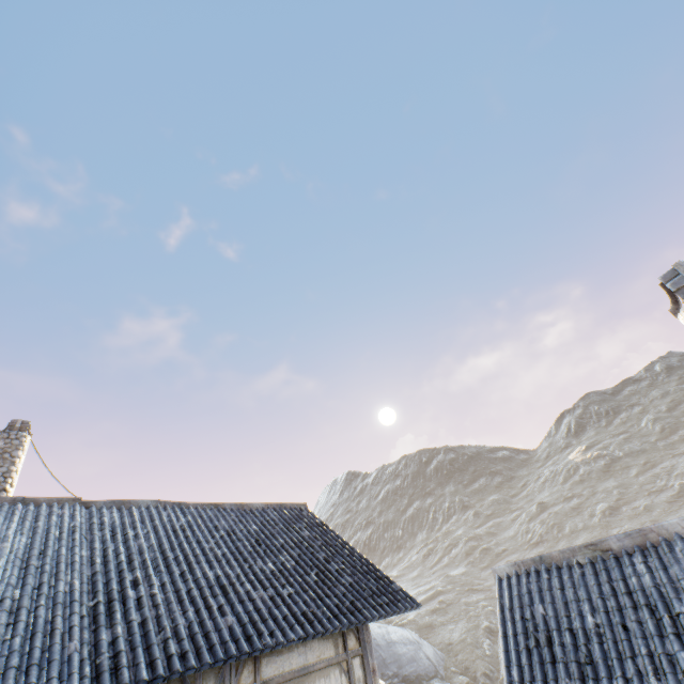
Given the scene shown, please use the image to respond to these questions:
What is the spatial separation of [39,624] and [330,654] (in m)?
4.45

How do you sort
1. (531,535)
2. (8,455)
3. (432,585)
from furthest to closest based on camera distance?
(531,535) > (432,585) > (8,455)

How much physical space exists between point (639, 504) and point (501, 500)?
104 ft

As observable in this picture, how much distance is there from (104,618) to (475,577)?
5588cm

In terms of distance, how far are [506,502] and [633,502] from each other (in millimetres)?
28972

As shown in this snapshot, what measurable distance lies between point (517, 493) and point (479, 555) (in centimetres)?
2870

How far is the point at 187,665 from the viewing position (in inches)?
169

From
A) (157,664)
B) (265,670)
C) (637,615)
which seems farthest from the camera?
(265,670)

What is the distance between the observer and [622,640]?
4598 millimetres

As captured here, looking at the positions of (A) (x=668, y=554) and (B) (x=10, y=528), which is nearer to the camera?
(A) (x=668, y=554)

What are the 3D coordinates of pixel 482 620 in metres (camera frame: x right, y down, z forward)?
(14.37, 28.47, 34.97)

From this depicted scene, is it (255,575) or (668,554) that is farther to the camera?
(255,575)

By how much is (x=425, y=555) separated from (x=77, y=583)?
2943 inches

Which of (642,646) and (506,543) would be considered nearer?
(642,646)

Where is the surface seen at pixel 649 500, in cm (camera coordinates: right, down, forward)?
(4127, 2132, 4594)

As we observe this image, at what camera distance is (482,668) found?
2820 centimetres

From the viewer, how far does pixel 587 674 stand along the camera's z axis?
4617 millimetres

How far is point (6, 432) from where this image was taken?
9703mm

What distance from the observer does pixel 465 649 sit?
31.2 meters

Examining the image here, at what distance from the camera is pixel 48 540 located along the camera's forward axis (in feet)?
19.0

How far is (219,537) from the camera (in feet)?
24.9

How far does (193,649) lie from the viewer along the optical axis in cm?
458

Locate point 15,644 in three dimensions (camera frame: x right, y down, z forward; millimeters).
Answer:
(-3707, 3440, 3883)
